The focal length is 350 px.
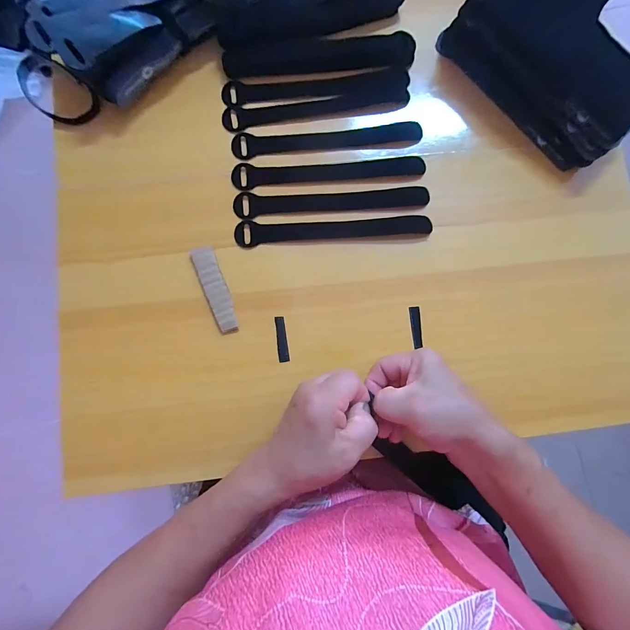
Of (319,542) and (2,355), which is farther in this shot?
(2,355)

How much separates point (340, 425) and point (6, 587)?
1400 millimetres

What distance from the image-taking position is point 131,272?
340mm

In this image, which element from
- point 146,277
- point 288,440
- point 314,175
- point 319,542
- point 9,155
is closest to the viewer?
point 319,542

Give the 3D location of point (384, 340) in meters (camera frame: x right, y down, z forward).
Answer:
(0.070, 0.026, 0.348)

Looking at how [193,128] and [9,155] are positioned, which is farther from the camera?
[9,155]

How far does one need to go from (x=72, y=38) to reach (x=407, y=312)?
1.276 ft

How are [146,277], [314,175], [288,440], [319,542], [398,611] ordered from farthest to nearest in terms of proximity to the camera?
1. [314,175]
2. [146,277]
3. [288,440]
4. [319,542]
5. [398,611]

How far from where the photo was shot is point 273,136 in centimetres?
37.6

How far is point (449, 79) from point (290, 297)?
0.974 feet

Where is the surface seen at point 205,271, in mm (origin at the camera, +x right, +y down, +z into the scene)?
(-105, -42, 350)

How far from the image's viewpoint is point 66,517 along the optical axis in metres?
1.19

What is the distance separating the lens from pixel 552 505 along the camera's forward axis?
0.25 m

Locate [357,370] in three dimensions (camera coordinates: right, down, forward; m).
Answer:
(0.043, 0.055, 0.341)

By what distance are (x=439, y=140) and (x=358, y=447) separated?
0.32 metres

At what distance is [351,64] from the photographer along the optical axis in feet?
1.26

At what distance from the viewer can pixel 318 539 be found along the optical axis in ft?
0.73

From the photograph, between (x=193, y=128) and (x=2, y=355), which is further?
(x=2, y=355)

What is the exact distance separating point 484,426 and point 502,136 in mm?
308

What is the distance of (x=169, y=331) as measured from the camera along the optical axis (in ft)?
1.11

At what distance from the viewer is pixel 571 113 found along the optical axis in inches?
13.21

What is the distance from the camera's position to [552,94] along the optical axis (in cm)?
33.9

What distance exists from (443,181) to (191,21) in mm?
295
